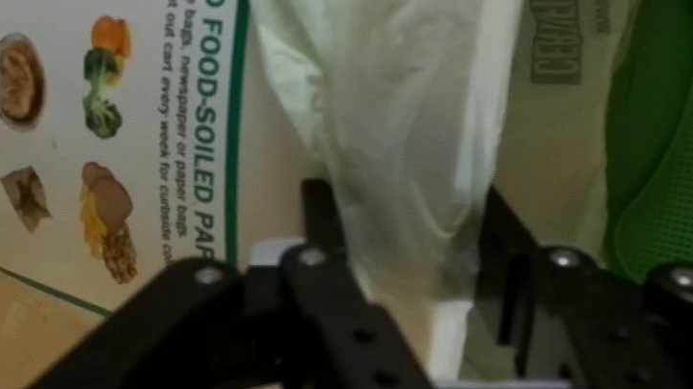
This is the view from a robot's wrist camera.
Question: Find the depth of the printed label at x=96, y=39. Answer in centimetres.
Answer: 18.2 centimeters

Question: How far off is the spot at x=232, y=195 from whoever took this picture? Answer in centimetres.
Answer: 17.8 centimeters

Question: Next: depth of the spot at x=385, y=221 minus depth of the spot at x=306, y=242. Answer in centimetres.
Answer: 2.1 centimeters

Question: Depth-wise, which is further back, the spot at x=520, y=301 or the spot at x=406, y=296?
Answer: The spot at x=406, y=296

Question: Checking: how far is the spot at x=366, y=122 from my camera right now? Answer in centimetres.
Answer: 14.9 centimeters

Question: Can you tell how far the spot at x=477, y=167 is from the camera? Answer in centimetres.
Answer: 14.9 centimeters

